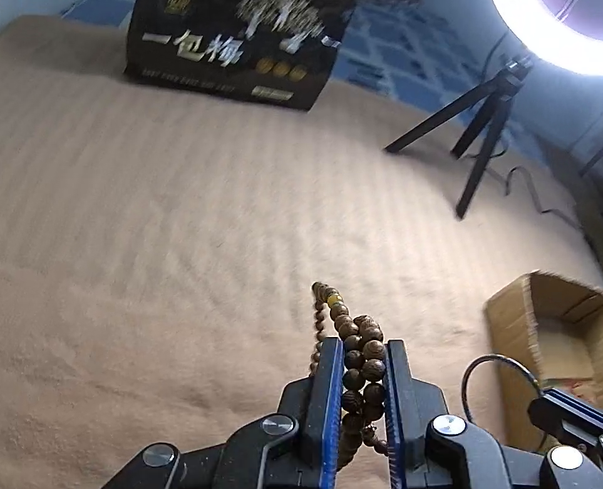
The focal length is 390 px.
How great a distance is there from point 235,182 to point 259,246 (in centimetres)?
7.1

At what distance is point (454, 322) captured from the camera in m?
0.33

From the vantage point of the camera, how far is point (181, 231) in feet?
0.96

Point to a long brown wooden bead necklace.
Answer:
[355,352]

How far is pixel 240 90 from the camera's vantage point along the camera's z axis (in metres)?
0.41

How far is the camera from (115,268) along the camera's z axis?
0.836 feet

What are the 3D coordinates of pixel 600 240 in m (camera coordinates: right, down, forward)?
(1.282, -0.026, 1.303)

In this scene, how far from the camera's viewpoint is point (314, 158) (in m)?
0.40

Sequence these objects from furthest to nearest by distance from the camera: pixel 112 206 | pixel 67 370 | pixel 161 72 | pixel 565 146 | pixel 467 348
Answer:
pixel 565 146
pixel 161 72
pixel 467 348
pixel 112 206
pixel 67 370

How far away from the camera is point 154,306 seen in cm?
24.9

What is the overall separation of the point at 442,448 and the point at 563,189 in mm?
752

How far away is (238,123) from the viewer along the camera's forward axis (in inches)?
15.61

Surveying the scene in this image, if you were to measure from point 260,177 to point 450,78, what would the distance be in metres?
0.66

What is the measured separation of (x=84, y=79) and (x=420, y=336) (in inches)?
17.34

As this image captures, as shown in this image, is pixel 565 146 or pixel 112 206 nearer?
pixel 112 206

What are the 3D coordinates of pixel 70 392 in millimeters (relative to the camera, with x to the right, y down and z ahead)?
(-146, 88, 194)

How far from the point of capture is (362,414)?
10.5cm

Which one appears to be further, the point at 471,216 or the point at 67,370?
the point at 471,216
